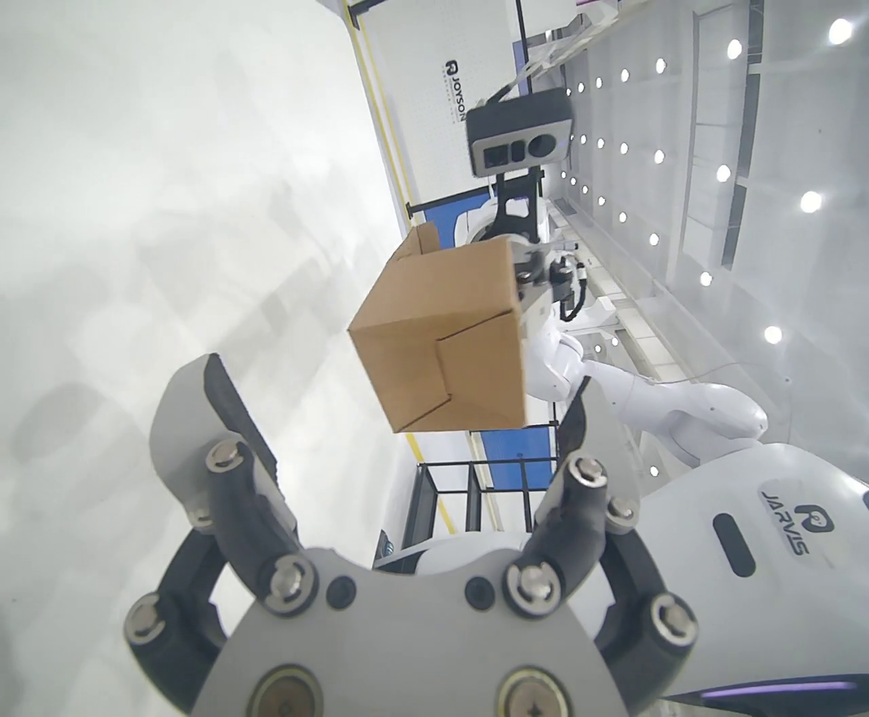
<question>I'd like the distance from the camera to the cardboard near (436, 337). In cm, please. Return JSON.</question>
<answer>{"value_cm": 15.4}</answer>
<question>the cardboard near (436, 337) how wide
In cm, please. Return JSON.</question>
<answer>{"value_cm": 8.0}</answer>
